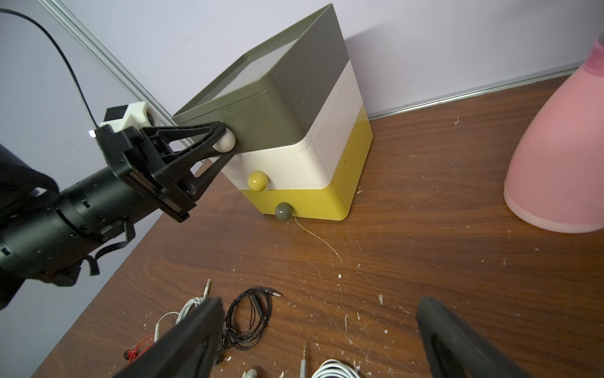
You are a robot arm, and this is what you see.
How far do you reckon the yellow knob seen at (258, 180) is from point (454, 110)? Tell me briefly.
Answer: It comes to 352 millimeters.
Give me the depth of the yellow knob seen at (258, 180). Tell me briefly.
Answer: I'd say 298 millimeters.
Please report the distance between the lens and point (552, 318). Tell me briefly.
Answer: Somewhere near 172 millimeters.
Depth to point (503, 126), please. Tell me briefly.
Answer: Estimated at 303 millimeters.
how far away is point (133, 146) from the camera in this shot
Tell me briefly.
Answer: I'd estimate 203 millimeters.
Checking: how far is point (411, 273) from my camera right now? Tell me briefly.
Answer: 241 millimeters or so.
